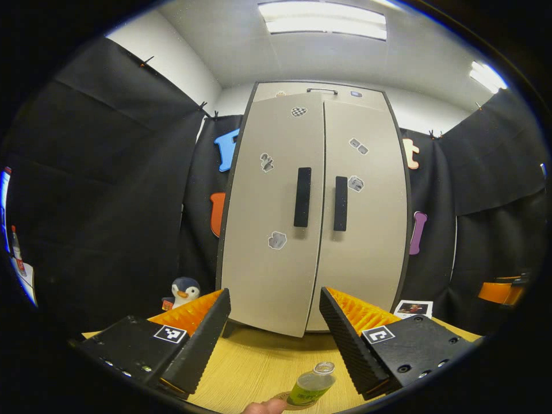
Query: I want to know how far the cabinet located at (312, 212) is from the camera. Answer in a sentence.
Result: Relative to the camera, the cabinet located at (312, 212) sits at a depth of 39.8 centimetres.
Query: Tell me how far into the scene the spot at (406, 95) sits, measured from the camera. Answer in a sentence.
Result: Relative to the camera, the spot at (406, 95) sits at a depth of 113.5 centimetres.
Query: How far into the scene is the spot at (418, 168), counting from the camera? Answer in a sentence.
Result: The image puts the spot at (418, 168) at a depth of 84.8 centimetres.
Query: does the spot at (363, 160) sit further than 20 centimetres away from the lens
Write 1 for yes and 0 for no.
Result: 1
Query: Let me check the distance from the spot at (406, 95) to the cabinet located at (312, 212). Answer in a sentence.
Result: The segment joining the spot at (406, 95) and the cabinet located at (312, 212) has a length of 192.0 centimetres.
